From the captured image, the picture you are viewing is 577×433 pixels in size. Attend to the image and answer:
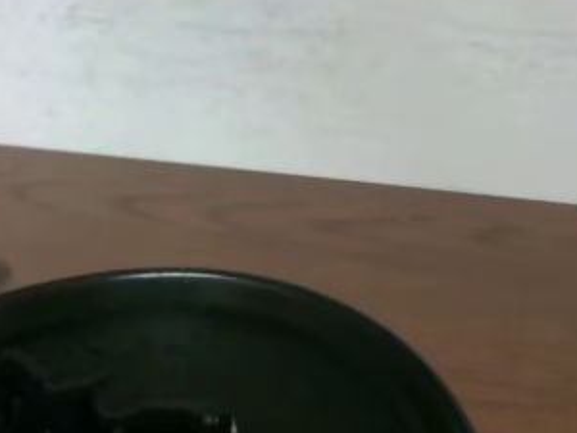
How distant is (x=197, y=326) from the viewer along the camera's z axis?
1.336ft

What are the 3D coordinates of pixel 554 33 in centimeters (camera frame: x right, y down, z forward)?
(22.6, -15.5, 51.6)

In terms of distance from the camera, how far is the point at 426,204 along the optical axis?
0.577 m

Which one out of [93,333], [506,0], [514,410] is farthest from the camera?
[506,0]

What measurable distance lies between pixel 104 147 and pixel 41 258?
0.222 meters

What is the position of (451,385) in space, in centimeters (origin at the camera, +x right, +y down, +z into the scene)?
(9.6, 10.0, 35.5)

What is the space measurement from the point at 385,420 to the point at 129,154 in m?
0.465

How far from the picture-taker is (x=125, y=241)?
1.727ft

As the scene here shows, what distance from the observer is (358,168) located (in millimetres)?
621

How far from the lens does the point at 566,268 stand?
0.468 metres

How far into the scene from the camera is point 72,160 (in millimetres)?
686

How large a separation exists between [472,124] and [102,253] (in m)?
0.340

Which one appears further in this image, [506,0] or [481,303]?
[506,0]

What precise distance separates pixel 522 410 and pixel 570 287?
5.84 inches

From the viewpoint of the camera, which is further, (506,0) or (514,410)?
(506,0)

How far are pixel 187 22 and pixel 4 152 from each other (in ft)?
0.838

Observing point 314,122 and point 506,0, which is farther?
point 314,122

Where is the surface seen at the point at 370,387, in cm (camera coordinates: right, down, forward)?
(4.7, 9.7, 34.4)

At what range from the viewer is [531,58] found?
530 mm

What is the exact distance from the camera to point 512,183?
581 mm

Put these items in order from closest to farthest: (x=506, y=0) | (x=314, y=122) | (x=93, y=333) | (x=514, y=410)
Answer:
(x=514, y=410) → (x=93, y=333) → (x=506, y=0) → (x=314, y=122)

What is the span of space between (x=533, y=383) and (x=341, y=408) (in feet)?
0.389

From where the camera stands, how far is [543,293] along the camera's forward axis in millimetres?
439
